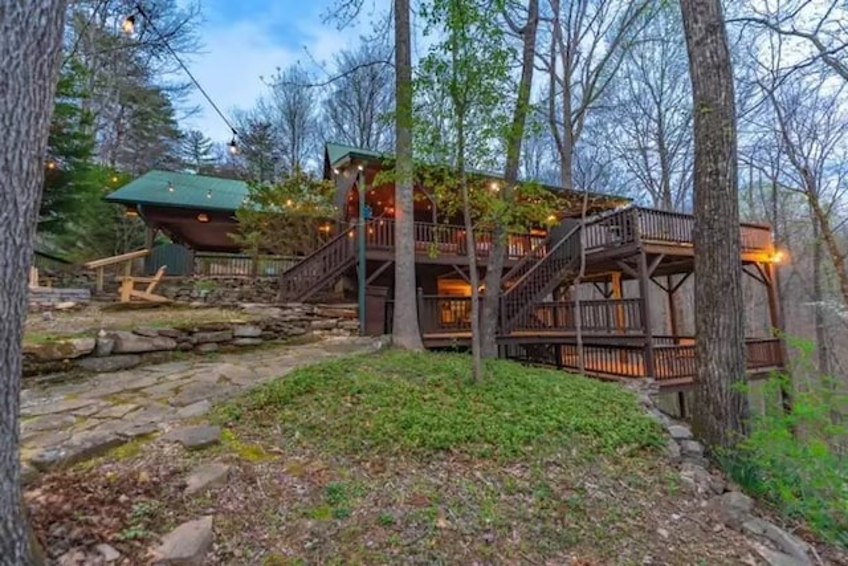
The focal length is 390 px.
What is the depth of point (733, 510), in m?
2.96
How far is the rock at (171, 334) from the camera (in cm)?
569.9
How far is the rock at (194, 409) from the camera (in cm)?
360.9
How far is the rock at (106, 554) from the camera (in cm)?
184.5
